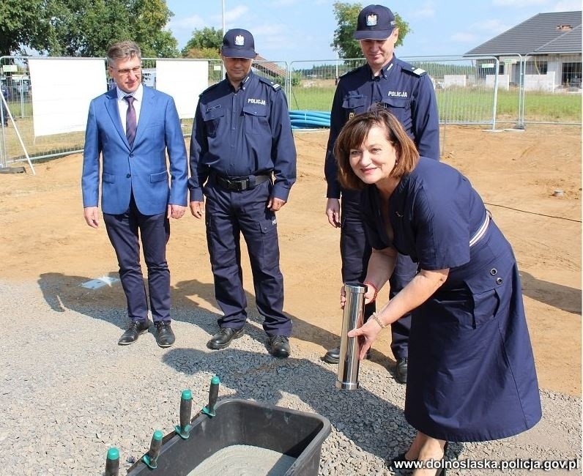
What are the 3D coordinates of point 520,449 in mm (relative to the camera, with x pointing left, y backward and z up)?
(-1234, -3389, -1140)

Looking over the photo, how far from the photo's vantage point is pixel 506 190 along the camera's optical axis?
11227mm

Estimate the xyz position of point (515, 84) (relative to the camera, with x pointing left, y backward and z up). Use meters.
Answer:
(-11.05, -31.03, 7.58)

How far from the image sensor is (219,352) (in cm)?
467

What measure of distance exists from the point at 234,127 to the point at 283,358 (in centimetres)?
171

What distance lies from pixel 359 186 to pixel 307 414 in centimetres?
118

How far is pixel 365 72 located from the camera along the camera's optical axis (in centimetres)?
423

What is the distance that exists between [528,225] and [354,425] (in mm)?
5962

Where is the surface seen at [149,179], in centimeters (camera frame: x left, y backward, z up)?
(106, -468, 43)

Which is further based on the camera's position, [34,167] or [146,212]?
[34,167]

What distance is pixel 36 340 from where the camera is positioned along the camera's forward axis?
496cm

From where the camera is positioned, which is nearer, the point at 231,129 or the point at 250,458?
the point at 250,458

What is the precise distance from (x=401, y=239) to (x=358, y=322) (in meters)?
0.47

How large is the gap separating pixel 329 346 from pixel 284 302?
1.09 m

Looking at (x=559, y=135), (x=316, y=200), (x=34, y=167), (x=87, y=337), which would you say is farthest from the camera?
(x=559, y=135)

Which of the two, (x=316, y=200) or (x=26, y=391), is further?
(x=316, y=200)

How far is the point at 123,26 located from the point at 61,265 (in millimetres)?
35987

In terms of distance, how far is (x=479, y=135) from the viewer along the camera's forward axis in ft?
53.6

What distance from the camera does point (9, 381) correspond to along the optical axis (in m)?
4.22

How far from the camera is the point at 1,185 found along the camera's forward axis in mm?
11469

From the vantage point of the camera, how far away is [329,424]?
9.76 feet

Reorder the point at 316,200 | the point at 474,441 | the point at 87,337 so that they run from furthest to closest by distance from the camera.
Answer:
the point at 316,200 > the point at 87,337 > the point at 474,441

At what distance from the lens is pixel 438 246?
2488 millimetres
